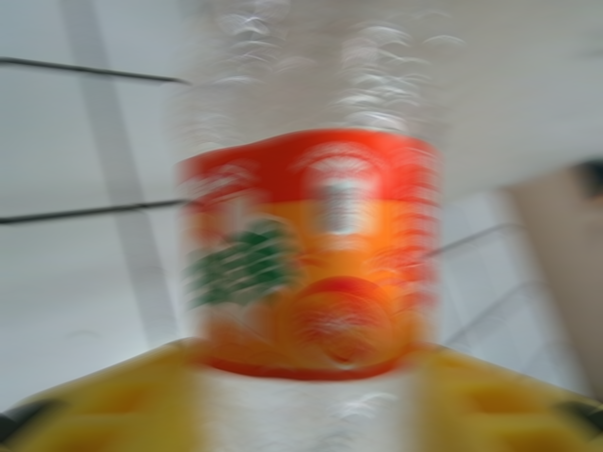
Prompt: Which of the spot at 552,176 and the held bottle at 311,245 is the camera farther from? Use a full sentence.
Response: Of the spot at 552,176 and the held bottle at 311,245, the more distant from the viewpoint is the spot at 552,176.

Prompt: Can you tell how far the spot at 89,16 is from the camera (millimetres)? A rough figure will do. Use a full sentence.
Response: By my estimate, the spot at 89,16 is 263 mm from the camera.

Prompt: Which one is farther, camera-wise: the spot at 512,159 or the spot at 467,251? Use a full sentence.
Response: Between the spot at 512,159 and the spot at 467,251, the more distant from the lens is the spot at 467,251.

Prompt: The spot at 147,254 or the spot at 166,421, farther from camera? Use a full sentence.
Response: Between the spot at 147,254 and the spot at 166,421, the one lying at greater depth is the spot at 147,254.

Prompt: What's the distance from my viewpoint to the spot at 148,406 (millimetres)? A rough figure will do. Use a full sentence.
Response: The scene depth at the spot at 148,406 is 63 mm.

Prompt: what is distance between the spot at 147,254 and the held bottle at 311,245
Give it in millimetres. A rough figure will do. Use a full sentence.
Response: distance from the spot at 147,254 to the held bottle at 311,245 is roughly 201 mm

